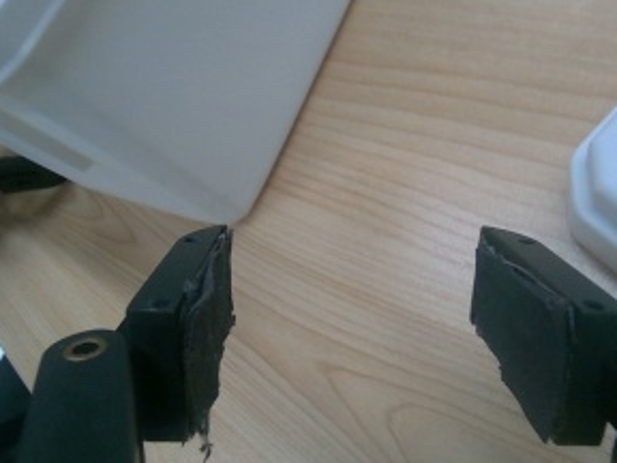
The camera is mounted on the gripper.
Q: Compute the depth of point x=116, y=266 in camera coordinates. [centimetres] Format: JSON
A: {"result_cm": 26.6}
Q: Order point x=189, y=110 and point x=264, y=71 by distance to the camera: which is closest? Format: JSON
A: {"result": "point x=189, y=110"}
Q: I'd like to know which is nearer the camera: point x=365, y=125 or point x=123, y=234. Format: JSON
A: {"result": "point x=365, y=125"}
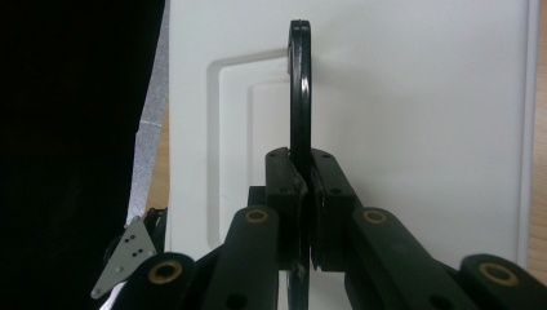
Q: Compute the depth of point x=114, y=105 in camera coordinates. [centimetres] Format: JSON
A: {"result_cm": 110.6}
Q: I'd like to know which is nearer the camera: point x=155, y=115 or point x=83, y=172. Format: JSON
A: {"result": "point x=83, y=172"}
